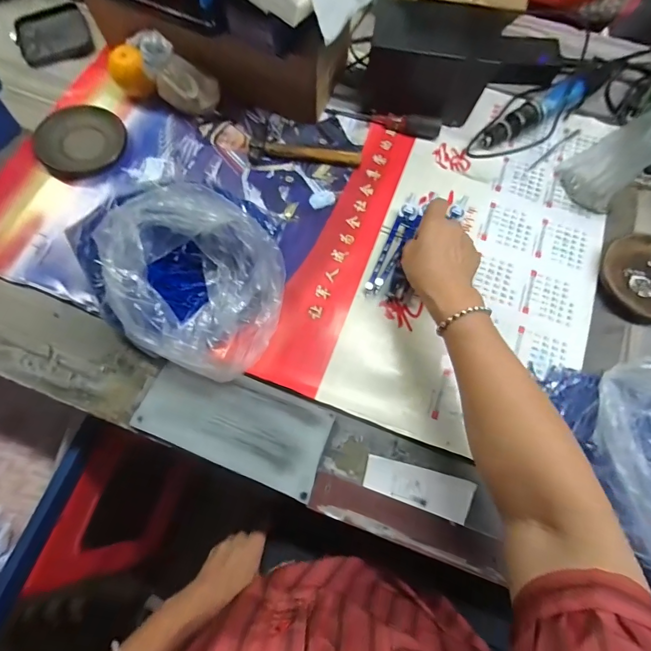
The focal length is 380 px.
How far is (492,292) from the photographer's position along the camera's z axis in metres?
0.47

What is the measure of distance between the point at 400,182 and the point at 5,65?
62.2 cm

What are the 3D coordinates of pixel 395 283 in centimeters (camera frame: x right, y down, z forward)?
(8.6, -5.2, 46.5)

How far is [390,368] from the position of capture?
0.44 metres

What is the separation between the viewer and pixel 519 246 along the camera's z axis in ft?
1.62

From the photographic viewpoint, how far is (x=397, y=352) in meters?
0.44

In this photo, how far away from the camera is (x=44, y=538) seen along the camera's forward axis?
0.50 metres

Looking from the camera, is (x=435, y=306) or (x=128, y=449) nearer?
(x=435, y=306)

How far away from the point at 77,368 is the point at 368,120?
1.669 ft

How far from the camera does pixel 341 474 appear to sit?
0.39m

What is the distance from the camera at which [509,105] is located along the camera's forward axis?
22.10 inches

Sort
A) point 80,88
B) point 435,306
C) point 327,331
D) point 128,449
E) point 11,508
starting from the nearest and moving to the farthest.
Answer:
point 435,306, point 327,331, point 11,508, point 80,88, point 128,449

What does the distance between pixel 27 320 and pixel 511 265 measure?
591 mm

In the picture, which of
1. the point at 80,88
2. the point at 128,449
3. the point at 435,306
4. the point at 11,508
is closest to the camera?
the point at 435,306

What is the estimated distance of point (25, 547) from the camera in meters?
0.46

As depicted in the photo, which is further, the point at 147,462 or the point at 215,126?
the point at 147,462

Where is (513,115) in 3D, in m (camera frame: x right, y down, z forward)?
(0.264, -0.295, 0.529)

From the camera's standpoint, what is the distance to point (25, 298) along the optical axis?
1.448ft

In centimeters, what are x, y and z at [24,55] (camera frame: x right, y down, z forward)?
(-46.1, -41.3, 57.6)

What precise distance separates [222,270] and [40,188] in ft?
0.96

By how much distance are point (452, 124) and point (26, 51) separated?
2.162 ft

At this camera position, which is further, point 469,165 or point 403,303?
point 469,165

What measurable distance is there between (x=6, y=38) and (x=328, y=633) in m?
0.90
